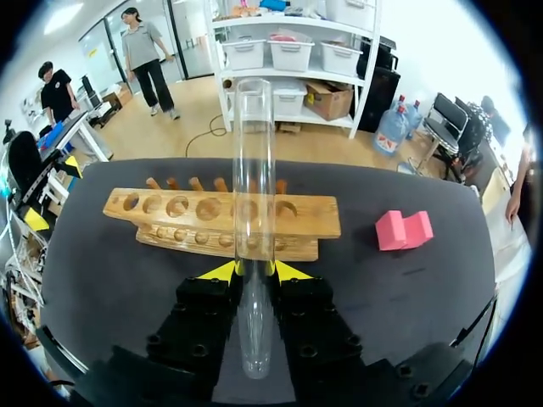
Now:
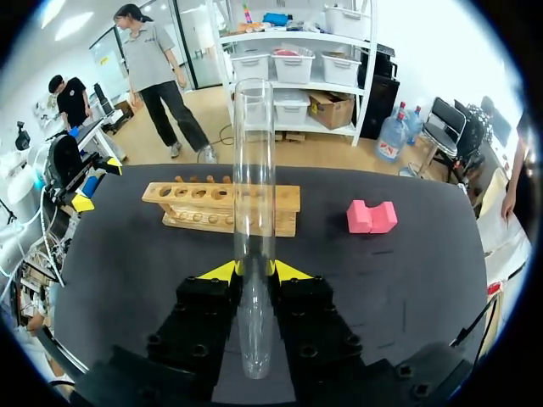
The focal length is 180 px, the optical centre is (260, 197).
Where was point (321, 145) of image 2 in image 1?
[317, 137]
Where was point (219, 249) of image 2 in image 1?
hidden
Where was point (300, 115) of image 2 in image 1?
[296, 105]
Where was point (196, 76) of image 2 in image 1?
[186, 66]
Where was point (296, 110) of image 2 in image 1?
[292, 100]
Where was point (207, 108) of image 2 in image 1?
[197, 99]
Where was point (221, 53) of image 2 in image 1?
[213, 41]
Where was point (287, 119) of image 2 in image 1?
[282, 108]
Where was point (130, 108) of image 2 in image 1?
[118, 101]
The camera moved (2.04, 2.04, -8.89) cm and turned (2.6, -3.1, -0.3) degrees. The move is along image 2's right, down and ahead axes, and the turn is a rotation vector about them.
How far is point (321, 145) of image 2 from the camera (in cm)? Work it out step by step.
Same point in image 1: (317, 137)
Lens distortion: too large to triangulate
Estimated depth ≈ 155.0 cm
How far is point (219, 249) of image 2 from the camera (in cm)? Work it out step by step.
Same point in image 1: hidden, so can't triangulate
Estimated depth ≈ 27.5 cm
